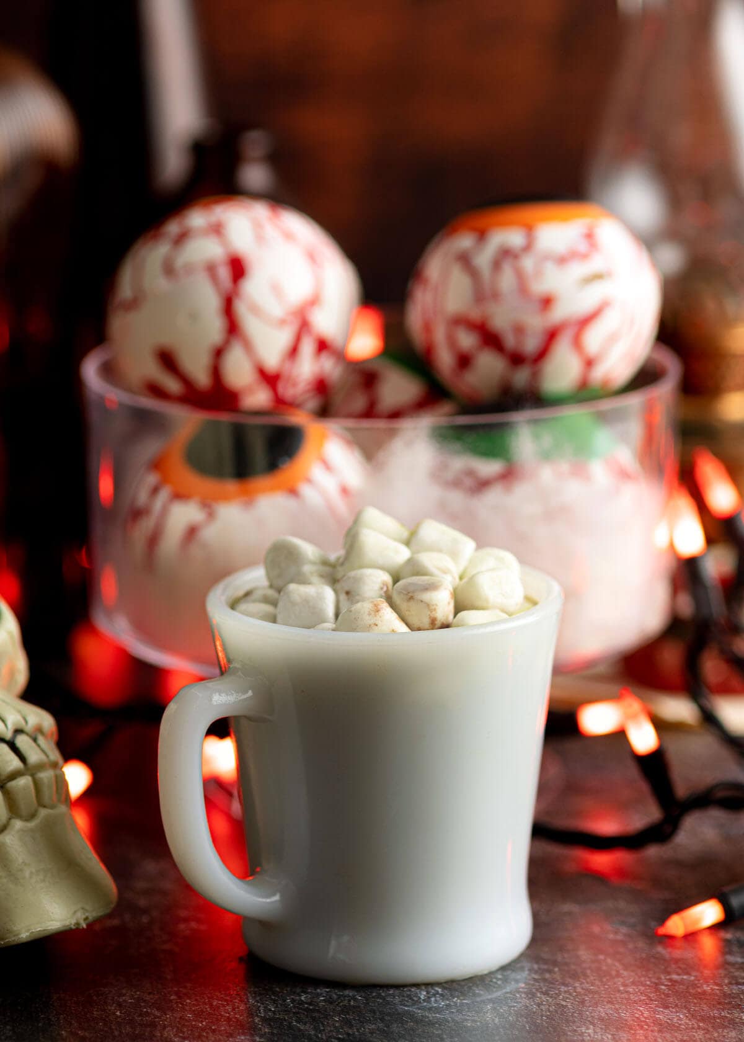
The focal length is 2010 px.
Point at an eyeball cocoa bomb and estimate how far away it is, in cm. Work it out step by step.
Location: (535, 302)
Edges: (405, 311), (659, 292)
Size in pixels = sqrt((659 - 405)^2 + (311 - 292)^2) = 255 px
Real size: about 7.3 cm
Depth = focal length * real size / size in pixels = 2010 * 7.3 / 255 = 57.5 cm
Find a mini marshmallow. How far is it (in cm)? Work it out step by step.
Location: (371, 618)
Edges: (339, 617), (402, 620)
Size in pixels = sqrt((402 - 339)^2 + (620 - 617)^2) = 63 px
Real size: about 1.5 cm
Depth = focal length * real size / size in pixels = 2010 * 1.5 / 63 = 47.9 cm
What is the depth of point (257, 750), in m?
0.496
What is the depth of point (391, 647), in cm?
47.2
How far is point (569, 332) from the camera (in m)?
0.569
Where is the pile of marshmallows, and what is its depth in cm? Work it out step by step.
Location: (387, 579)
Edges: (232, 605), (520, 577)
Size in pixels = sqrt((520 - 232)^2 + (605 - 577)^2) = 289 px
Real size: about 7.1 cm
Depth = focal length * real size / size in pixels = 2010 * 7.1 / 289 = 49.4 cm
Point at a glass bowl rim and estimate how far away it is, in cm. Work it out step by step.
Location: (264, 416)
Edges: (88, 391), (676, 387)
Size in pixels = sqrt((676 - 88)^2 + (391 - 387)^2) = 588 px
Real size: about 17.1 cm
Depth = focal length * real size / size in pixels = 2010 * 17.1 / 588 = 58.5 cm
